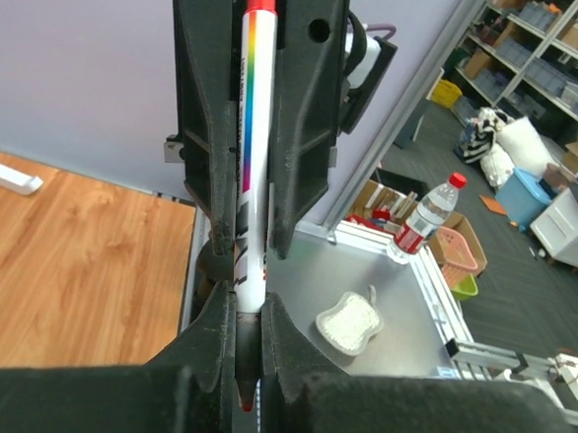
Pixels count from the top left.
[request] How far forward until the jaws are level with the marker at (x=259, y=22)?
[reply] 5.2 cm
